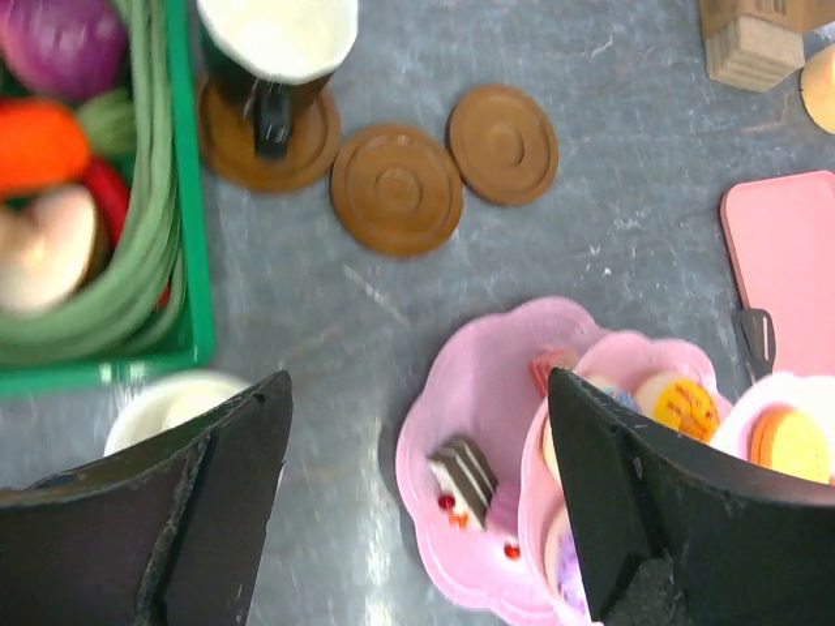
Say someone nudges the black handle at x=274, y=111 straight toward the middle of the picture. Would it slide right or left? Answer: Right.
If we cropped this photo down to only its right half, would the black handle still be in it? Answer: No.
